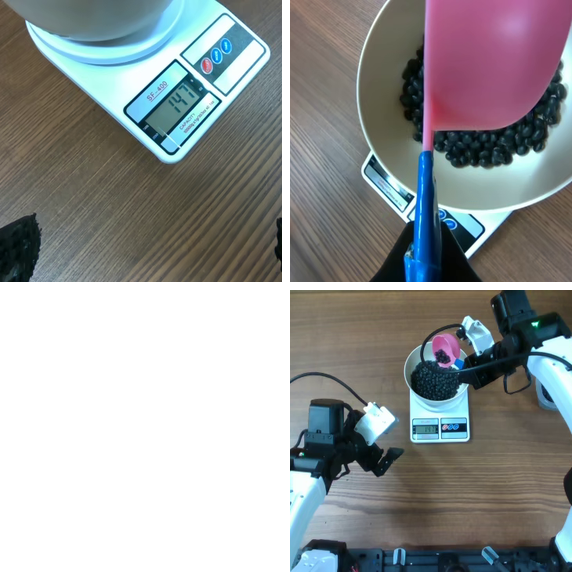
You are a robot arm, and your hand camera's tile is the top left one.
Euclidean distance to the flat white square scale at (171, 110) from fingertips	5.2 inches
